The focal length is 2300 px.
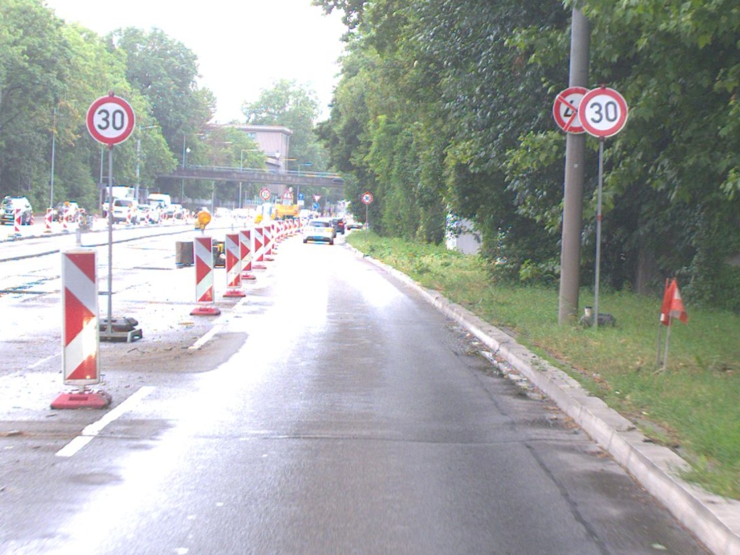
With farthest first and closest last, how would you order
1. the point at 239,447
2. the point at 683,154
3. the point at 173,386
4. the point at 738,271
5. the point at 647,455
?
the point at 683,154 → the point at 738,271 → the point at 173,386 → the point at 239,447 → the point at 647,455

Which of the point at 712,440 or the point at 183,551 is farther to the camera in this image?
the point at 712,440

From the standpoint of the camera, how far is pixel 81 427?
1625 centimetres

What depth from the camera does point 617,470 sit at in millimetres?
14150

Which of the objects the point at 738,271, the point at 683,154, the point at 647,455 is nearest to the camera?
the point at 647,455

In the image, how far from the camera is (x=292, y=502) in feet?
40.3

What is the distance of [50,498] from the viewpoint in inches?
488

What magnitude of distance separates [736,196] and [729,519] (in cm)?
1948

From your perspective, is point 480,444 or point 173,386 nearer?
point 480,444

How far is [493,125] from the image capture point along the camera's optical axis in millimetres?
37960

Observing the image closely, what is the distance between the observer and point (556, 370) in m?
21.2

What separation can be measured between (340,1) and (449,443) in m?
35.0

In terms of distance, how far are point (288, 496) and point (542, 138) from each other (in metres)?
19.3

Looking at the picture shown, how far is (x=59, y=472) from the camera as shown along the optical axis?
13762 millimetres

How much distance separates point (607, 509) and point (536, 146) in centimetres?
2545

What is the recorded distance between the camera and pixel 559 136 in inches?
1246

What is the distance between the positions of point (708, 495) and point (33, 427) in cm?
615

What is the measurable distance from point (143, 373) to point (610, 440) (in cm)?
707

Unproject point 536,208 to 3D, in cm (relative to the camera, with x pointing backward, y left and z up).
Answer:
(-4470, -323, 133)

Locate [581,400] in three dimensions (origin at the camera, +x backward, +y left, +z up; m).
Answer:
(-18.85, -1.73, -1.00)

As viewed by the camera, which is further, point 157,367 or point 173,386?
point 157,367

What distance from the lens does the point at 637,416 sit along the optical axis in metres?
16.6

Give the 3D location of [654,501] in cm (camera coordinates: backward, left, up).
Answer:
(-1312, -162, -127)
